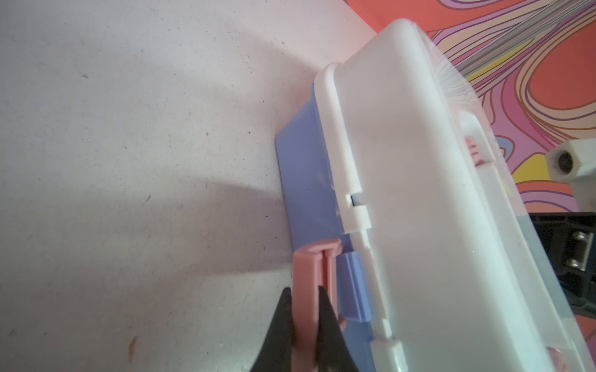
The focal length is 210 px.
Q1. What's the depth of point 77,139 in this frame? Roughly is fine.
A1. 11 cm

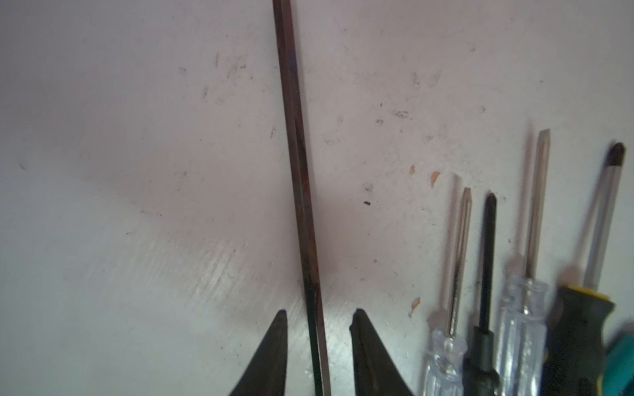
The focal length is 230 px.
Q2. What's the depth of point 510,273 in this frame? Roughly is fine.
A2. 12 cm

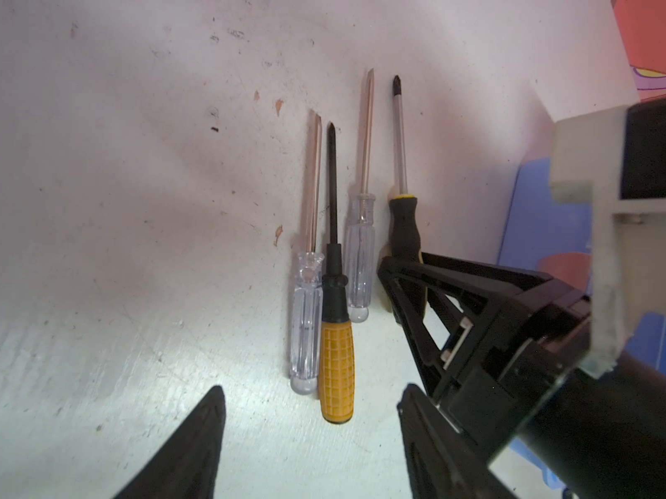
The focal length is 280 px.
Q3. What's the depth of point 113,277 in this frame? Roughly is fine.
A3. 11 cm

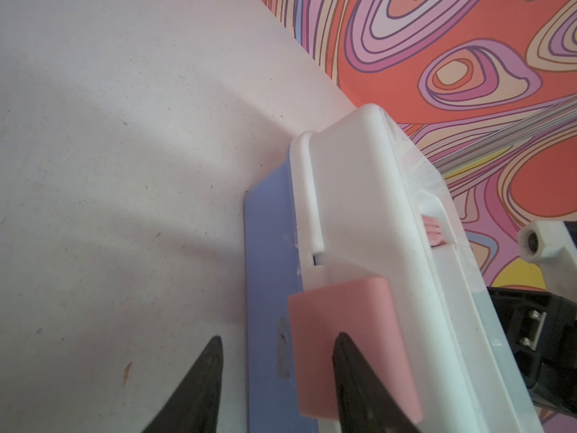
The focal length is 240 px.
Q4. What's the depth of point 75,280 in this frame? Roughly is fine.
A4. 12 cm

